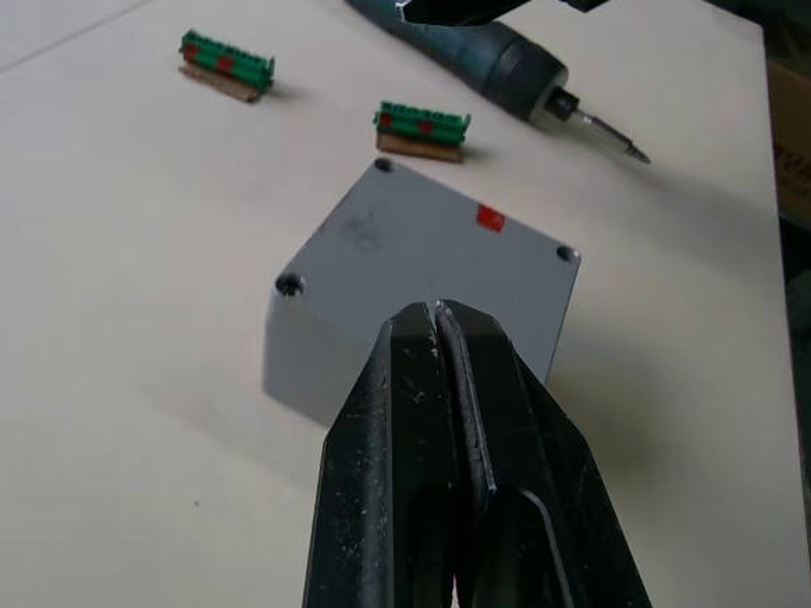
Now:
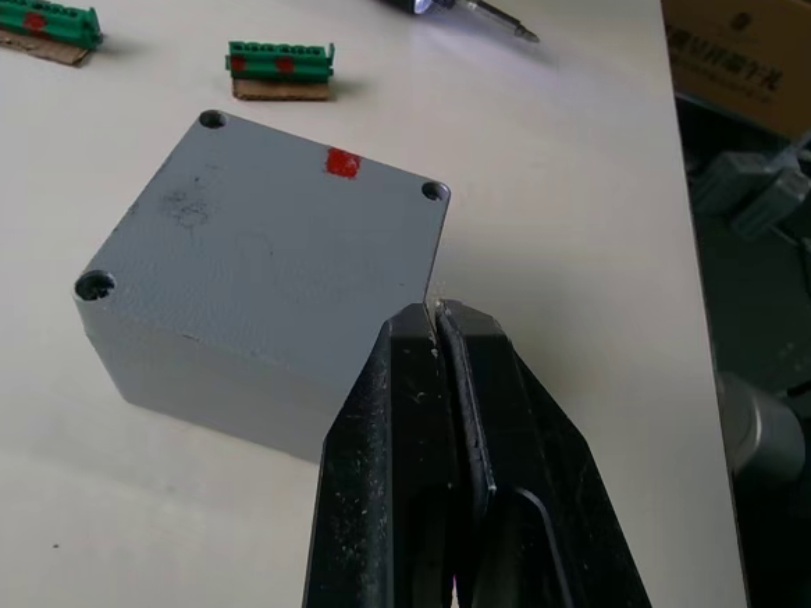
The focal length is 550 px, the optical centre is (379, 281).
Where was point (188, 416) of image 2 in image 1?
[318, 415]
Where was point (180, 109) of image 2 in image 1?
[330, 151]
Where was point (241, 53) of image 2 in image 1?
[389, 112]
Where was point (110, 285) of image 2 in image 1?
[298, 288]
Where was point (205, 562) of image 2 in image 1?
hidden
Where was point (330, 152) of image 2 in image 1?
[480, 207]
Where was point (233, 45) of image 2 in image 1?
[384, 104]
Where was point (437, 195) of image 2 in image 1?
[568, 260]
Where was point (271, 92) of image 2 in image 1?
[409, 148]
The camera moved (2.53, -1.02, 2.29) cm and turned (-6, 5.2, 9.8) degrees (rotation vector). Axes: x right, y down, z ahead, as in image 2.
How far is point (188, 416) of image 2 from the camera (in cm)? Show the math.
Match in image 1: (318, 415)
Lens distortion: small
With the camera's turn undone = (318, 415) rotated by (6, -5.2, -9.8) degrees = (288, 369)
Disparity in x = 288 - 188 = 100 px
Pixels from centre = 288 - 379 = -91 px
Depth = (focal length * move right - pixels from centre * move ahead) / disparity = (550 * 2.53 - (-91) * 2.29) / 100 = (1391.5 - (-208.39)) / 100 = 1599.89 / 100 = 16.0 cm
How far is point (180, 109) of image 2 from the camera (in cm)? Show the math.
Match in image 1: (330, 151)
Lens distortion: small
With the camera's turn undone = (330, 151) rotated by (6, -5.2, -9.8) degrees = (249, 102)
Disparity in x = 249 - 180 = 69 px
Pixels from centre = 249 - 379 = -130 px
Depth = (focal length * move right - pixels from centre * move ahead) / disparity = (550 * 2.53 - (-130) * 2.29) / 69 = (1391.5 - (-297.7)) / 69 = 1689.2 / 69 = 24.5 cm
